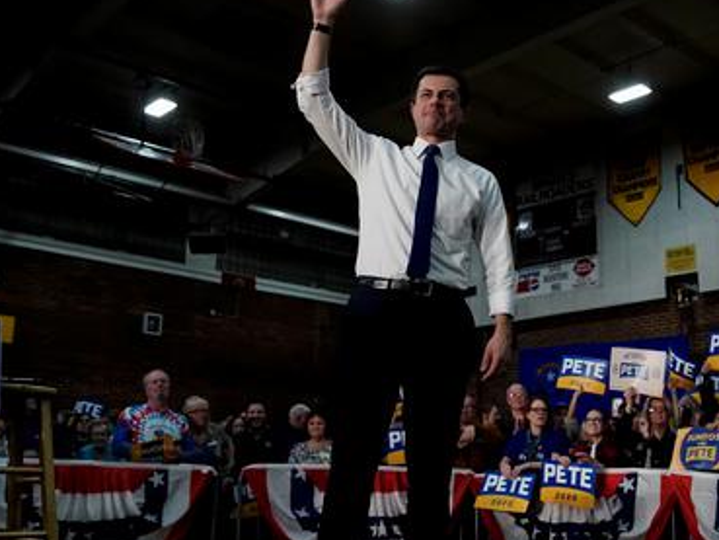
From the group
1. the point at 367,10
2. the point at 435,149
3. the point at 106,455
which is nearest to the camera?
the point at 435,149

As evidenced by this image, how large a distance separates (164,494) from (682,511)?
3.69 meters

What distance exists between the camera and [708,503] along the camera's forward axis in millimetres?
4924

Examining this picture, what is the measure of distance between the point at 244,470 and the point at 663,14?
639 cm

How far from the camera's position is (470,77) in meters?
9.59

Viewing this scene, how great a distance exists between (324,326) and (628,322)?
17.9 feet

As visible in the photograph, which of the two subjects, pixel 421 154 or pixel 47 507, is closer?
pixel 421 154

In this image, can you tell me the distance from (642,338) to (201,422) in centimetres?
600

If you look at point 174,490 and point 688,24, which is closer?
point 174,490

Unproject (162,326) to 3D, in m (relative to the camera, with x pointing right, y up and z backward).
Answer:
(-2.89, -0.85, -12.39)

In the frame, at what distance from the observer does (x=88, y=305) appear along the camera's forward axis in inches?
465

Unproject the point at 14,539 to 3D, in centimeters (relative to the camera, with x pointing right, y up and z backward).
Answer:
(-121, -96, -301)

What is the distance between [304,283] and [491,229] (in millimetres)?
11675

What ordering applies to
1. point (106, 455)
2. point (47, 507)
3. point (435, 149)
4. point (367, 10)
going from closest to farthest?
point (435, 149)
point (47, 507)
point (106, 455)
point (367, 10)

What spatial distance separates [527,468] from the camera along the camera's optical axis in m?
5.77

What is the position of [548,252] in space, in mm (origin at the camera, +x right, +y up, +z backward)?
(2852, 270, -11866)

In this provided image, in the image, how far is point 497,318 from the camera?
7.49ft

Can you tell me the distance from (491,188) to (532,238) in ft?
32.6

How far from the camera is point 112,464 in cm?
586

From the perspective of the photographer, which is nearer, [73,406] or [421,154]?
[421,154]

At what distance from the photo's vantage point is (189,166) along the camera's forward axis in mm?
11165

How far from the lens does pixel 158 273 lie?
12.5m

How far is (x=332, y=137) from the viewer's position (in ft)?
7.82
